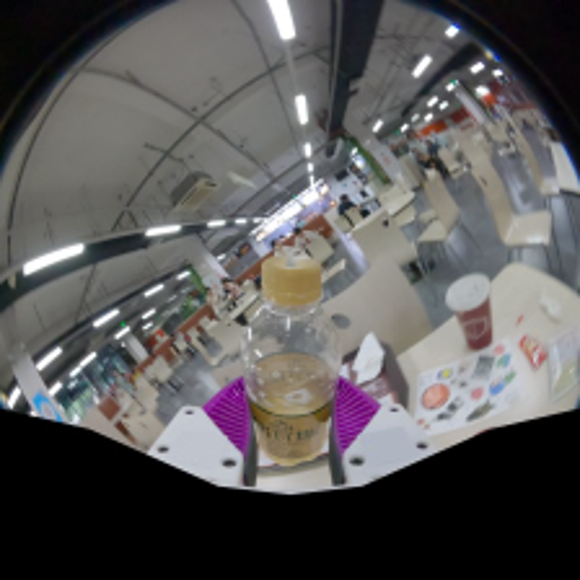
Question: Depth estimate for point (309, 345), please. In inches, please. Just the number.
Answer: 3.6

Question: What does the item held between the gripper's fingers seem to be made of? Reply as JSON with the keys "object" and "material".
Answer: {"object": "bottle", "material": "clear plastic"}

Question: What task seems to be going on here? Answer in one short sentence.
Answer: The gripper seems to be picking up or holding a partly filled drink bottle in a dining area.

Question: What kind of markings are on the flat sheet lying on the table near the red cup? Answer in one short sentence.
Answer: It is white with scattered colourful printed shapes or pictures.

